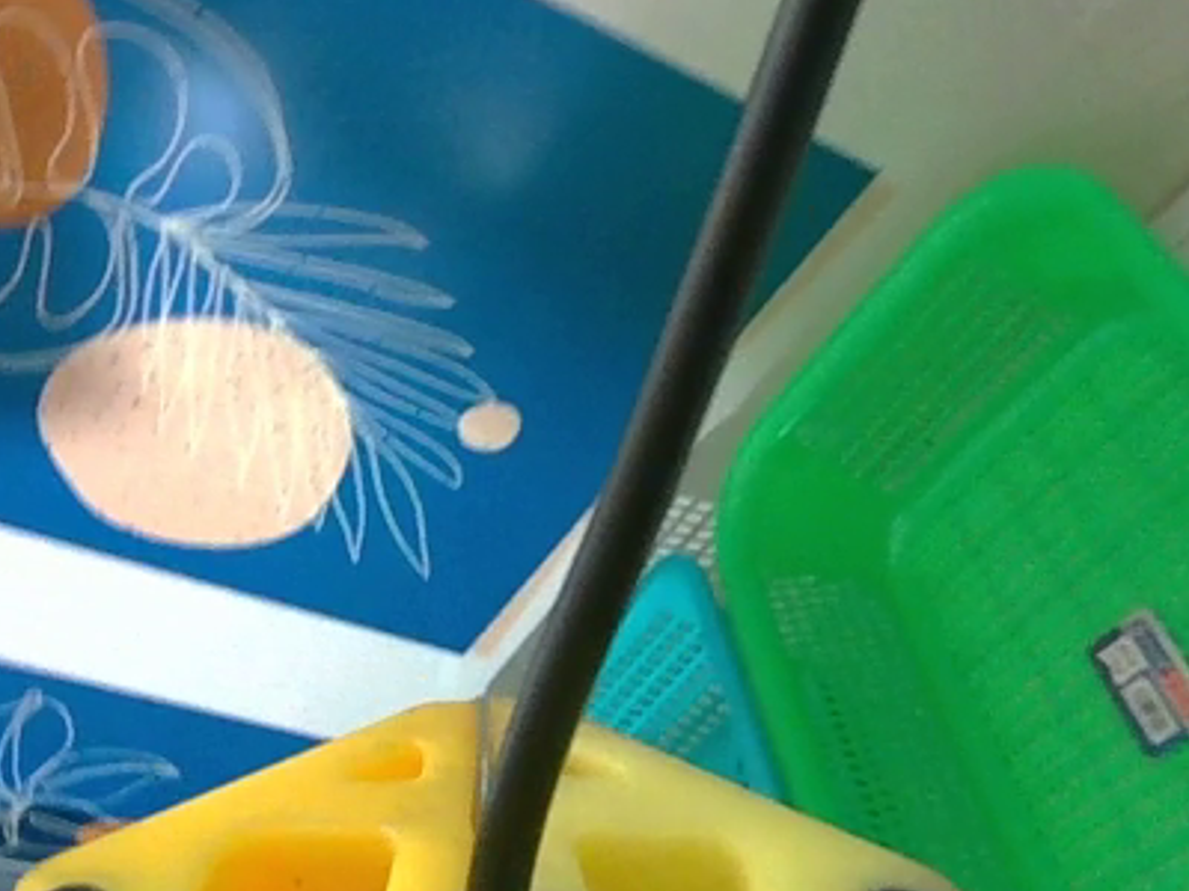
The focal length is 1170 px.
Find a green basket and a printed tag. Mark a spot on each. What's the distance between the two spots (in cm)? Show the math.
Green basket: pixel (1041, 449), depth ≈ 57.0 cm
Printed tag: pixel (1145, 672), depth ≈ 48.3 cm
Gap in the image plane ≈ 8.6 cm
Depth gap = 57.0 - 48.3 = 8.7 cm
Total distance = √(gap in the image plane² + depth gap²) = √(8.6² + 8.7²) = 12.2 cm
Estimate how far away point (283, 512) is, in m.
0.679
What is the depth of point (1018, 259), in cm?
54.6
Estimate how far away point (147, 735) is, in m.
0.809
